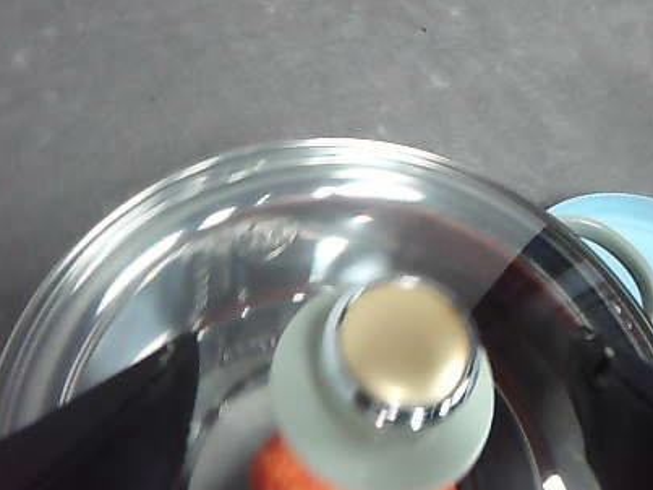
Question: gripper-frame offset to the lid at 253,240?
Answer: left 2.1 inches / down 1.9 inches / forward 6.4 inches

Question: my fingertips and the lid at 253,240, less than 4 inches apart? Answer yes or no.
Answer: no

